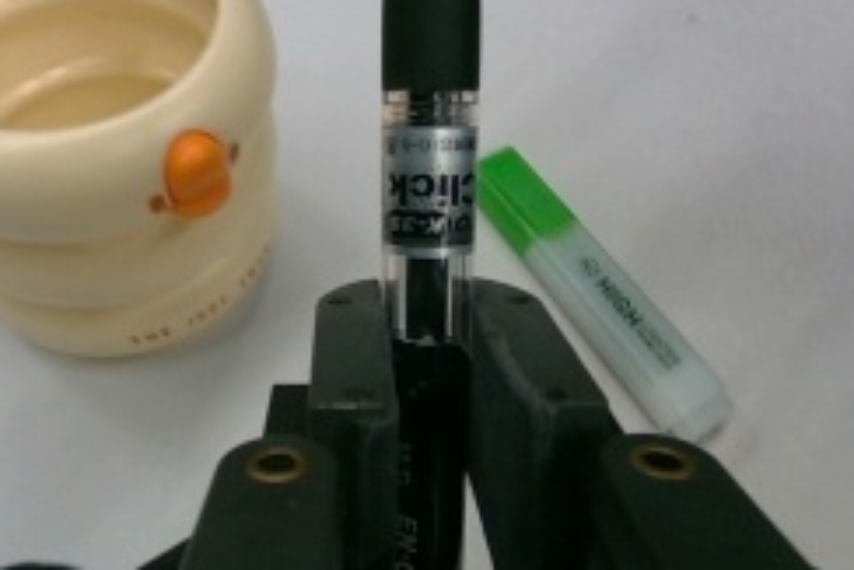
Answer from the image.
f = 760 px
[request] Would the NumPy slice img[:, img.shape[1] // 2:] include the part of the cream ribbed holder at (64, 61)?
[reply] no
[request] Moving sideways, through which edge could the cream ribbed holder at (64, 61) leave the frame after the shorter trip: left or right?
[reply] left
